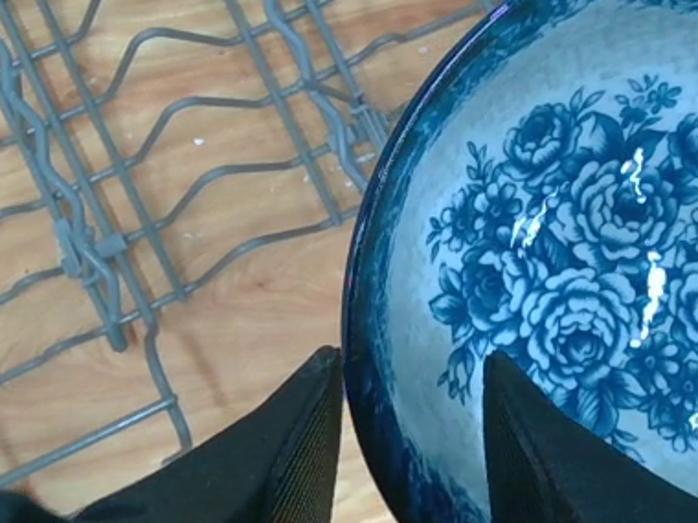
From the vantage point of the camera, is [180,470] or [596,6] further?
[596,6]

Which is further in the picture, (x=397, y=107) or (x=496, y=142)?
(x=397, y=107)

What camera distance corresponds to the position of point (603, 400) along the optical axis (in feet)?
0.544

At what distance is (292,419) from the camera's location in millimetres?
107

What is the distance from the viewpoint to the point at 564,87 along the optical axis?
146 millimetres

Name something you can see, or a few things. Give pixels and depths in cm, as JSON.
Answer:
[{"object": "blue-and-white floral bowl", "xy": [647, 244], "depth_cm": 16.5}]

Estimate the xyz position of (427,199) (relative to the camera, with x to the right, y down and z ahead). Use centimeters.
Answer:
(1.4, -1.1, 14.3)

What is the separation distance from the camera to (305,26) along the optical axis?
34.4cm

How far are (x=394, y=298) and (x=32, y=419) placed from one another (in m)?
0.242

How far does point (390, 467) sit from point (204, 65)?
25.8 centimetres

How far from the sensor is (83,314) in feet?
1.092

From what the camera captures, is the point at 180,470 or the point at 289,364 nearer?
the point at 180,470

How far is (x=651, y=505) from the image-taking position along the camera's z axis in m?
0.075

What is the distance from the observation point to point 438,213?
0.148 meters

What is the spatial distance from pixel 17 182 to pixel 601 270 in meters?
0.258

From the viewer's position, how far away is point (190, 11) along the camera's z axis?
13.54 inches

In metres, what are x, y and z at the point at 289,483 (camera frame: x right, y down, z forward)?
(-0.006, 0.024, 0.085)
